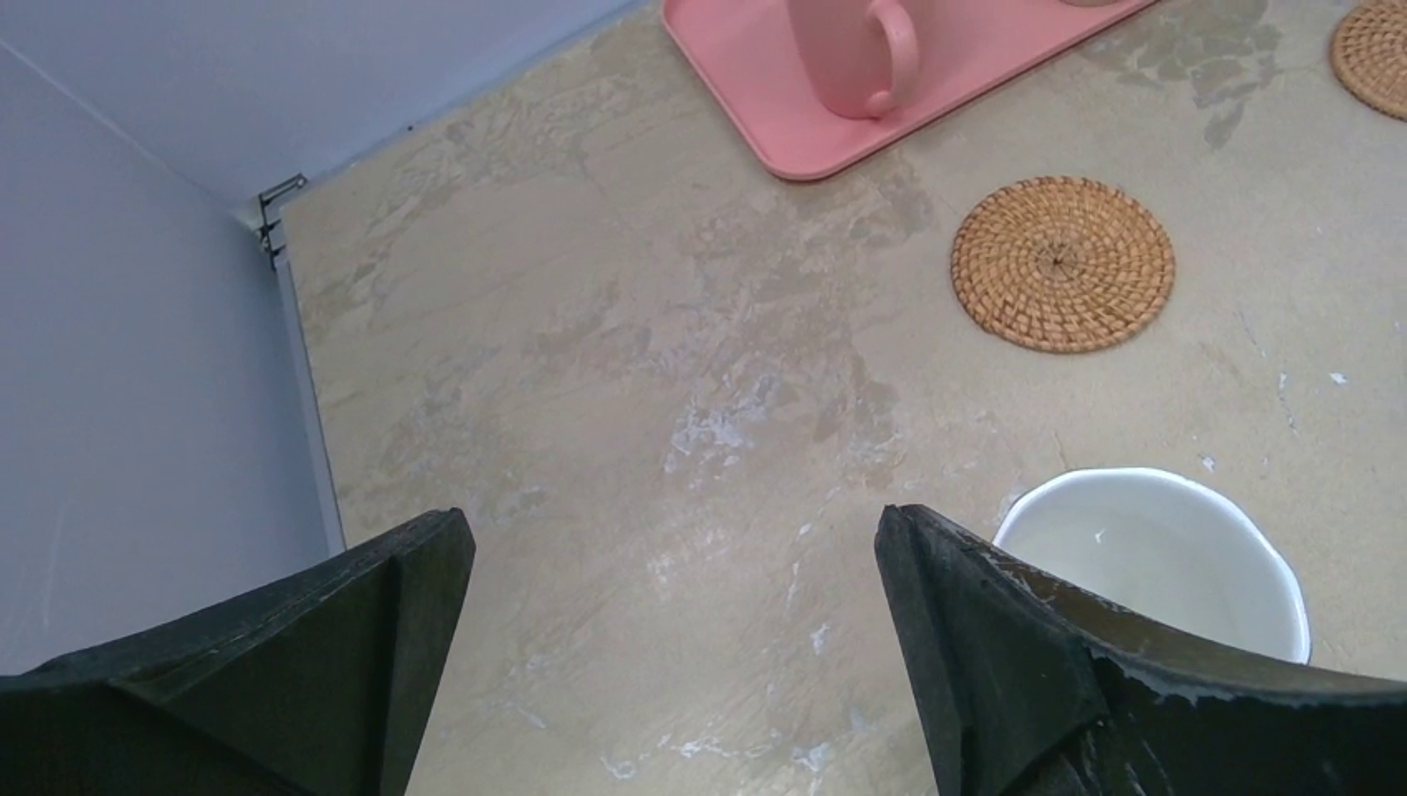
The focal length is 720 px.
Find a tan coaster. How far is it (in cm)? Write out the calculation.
Location: (1062, 249)
Endpoints: (953, 265), (1173, 265)
Apparent size = 1173 - 953 = 220 px
Real size ~ 10.7 cm
Distance = focal length * real size / apparent size = 720 * 10.7 / 220 = 35.0 cm
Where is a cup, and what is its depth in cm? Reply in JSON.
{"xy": [1130, 531], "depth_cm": 22.2}
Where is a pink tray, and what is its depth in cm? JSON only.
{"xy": [1004, 33], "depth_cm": 44.0}
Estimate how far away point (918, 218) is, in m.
0.404
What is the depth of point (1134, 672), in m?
0.065
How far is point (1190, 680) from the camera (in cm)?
5.9
